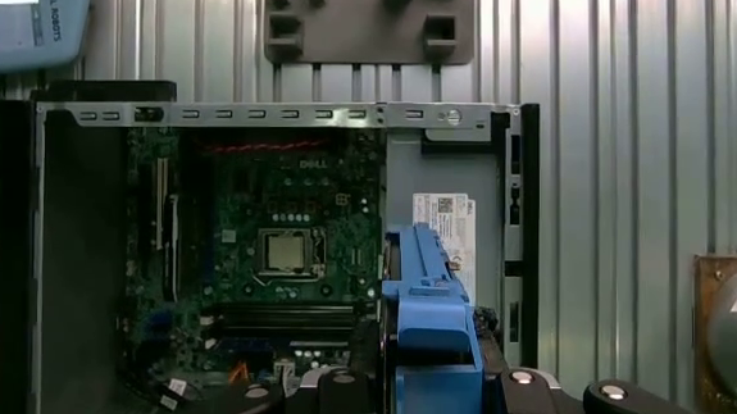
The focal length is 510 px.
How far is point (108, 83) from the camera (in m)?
0.365
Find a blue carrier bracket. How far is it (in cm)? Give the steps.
Pixel: (438, 371)
Edges: (398, 338), (474, 331)
Size in pixels = √((474 - 398)² + (338 - 331)²) = 76 px
Physical size ≈ 2.0 cm
Distance = focal length · physical size / size in pixels = 510 · 2.0 / 76 = 13.4 cm
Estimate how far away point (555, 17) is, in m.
0.510
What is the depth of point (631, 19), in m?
0.510
